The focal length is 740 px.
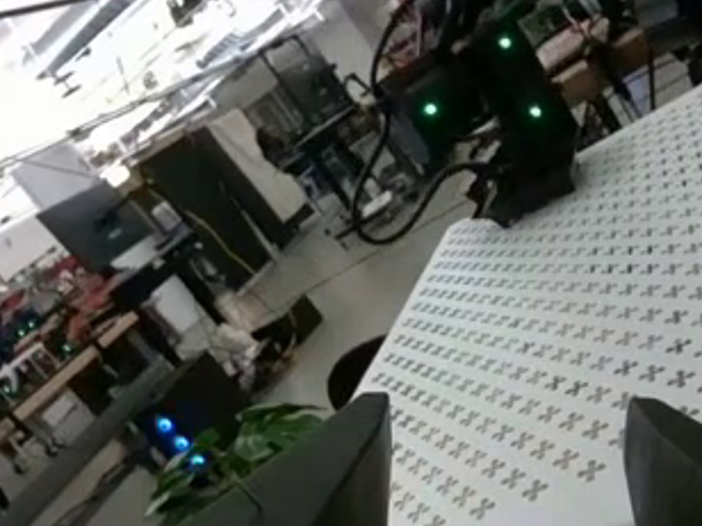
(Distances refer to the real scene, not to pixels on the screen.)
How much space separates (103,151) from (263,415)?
14.479 feet

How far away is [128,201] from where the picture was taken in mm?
4001

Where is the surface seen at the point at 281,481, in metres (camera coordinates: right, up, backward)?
(-0.007, -0.023, -0.076)

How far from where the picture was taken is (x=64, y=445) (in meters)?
3.214

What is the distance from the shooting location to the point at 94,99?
184.31 inches

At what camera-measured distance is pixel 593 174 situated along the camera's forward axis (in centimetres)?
40.8

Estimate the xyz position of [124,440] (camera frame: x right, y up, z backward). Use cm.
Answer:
(-99.0, -79.4, -339.0)

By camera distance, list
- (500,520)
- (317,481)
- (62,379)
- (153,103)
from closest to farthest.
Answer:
(317,481)
(500,520)
(62,379)
(153,103)

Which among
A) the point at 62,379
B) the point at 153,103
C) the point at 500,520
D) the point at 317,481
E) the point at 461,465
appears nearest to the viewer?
the point at 317,481

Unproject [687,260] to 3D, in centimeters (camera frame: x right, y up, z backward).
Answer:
(11.0, 0.1, -23.0)

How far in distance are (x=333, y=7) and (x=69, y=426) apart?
3033 mm

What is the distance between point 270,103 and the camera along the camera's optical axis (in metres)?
4.764

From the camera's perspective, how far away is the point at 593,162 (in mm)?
423

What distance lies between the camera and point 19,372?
3.348m

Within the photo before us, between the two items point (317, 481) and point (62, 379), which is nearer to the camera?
point (317, 481)

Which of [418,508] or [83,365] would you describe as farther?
[83,365]

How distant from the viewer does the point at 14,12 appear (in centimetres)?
351.9

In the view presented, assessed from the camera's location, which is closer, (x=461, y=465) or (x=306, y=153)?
(x=461, y=465)

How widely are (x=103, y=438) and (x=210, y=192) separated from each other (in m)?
1.685

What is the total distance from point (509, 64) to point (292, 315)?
387.8cm

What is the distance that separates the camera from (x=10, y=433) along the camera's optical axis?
9.753ft

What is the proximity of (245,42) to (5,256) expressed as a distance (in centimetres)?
195.0

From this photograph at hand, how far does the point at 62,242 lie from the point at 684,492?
12.586 ft
